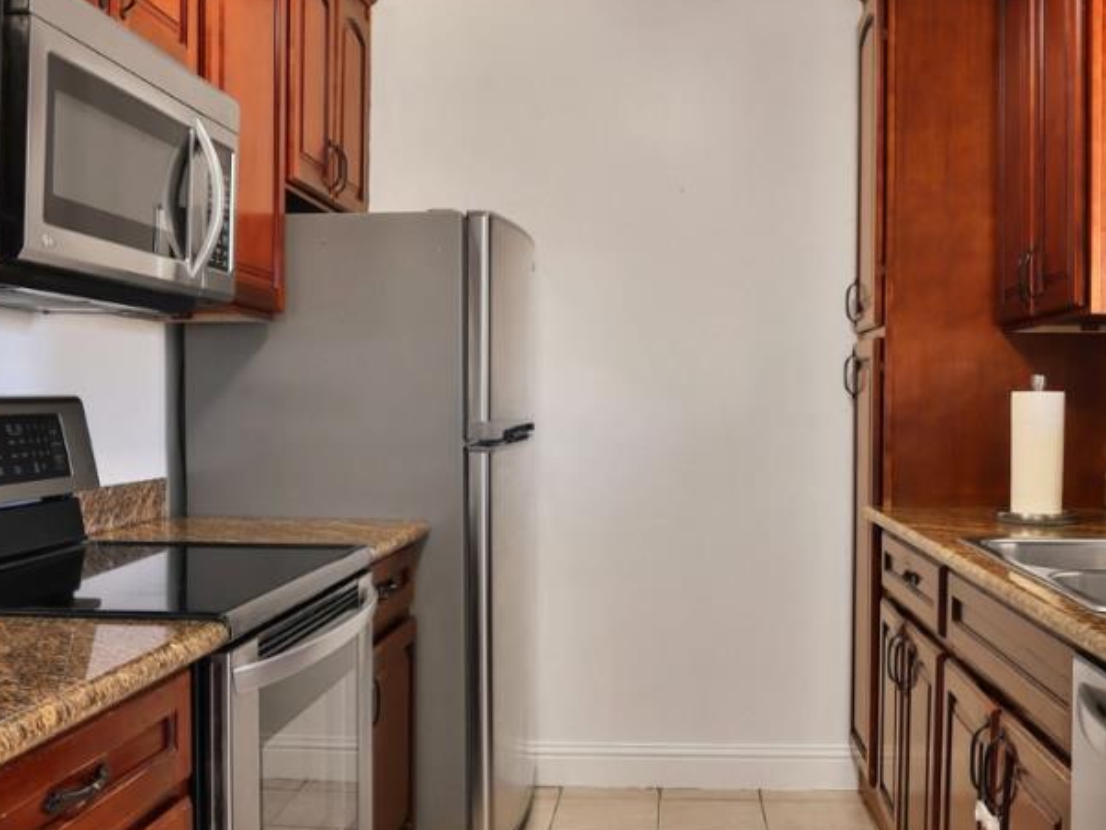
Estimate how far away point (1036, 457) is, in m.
2.873
